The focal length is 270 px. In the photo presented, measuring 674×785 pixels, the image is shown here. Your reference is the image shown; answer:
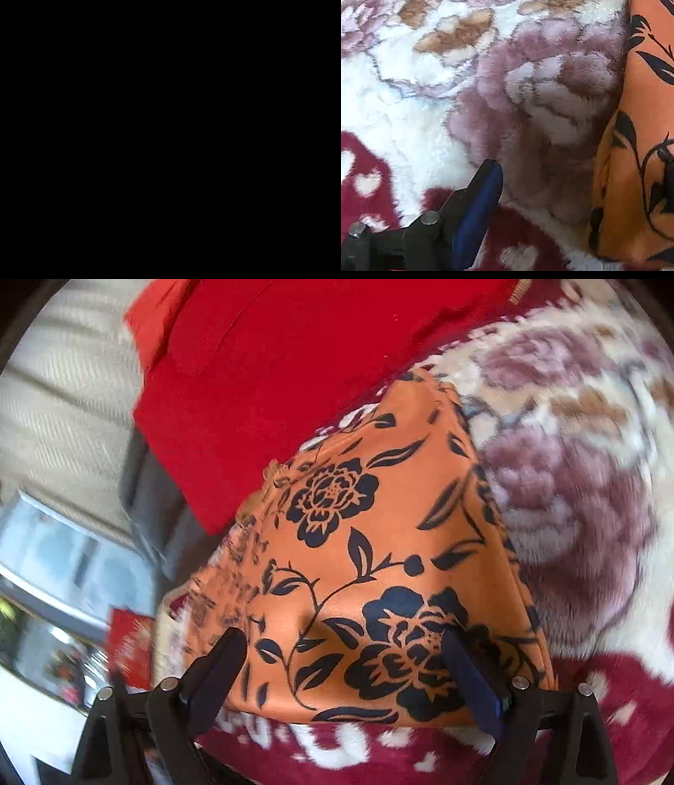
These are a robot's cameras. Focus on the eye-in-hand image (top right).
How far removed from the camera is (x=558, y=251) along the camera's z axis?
123mm

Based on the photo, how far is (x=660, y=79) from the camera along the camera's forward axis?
11.5 cm

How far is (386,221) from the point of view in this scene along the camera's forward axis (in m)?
0.151

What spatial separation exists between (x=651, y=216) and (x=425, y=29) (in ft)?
0.718

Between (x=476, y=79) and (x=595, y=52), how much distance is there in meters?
0.081

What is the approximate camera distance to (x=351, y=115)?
194 mm

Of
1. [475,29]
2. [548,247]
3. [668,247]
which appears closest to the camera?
[668,247]

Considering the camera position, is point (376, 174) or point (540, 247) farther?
point (376, 174)

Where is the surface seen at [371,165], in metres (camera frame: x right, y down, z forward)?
(-0.094, 0.023, 0.170)

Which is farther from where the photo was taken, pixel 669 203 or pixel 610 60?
pixel 610 60

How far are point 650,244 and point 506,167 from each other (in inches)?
3.24

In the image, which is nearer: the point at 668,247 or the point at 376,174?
the point at 668,247

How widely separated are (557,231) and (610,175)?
4.2 cm

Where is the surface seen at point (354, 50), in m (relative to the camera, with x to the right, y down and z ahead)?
(-0.159, -0.074, 0.234)

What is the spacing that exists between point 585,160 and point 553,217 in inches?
1.32

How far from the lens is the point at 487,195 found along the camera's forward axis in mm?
103

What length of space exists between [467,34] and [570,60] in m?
0.089

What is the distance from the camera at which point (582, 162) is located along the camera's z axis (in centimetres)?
13.6

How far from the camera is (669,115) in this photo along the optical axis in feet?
0.360

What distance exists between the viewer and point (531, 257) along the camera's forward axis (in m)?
0.126

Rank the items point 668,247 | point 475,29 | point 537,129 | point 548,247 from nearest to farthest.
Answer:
point 668,247, point 548,247, point 537,129, point 475,29

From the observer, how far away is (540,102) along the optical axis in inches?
6.33

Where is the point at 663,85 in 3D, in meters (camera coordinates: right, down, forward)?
(0.075, -0.023, 0.115)
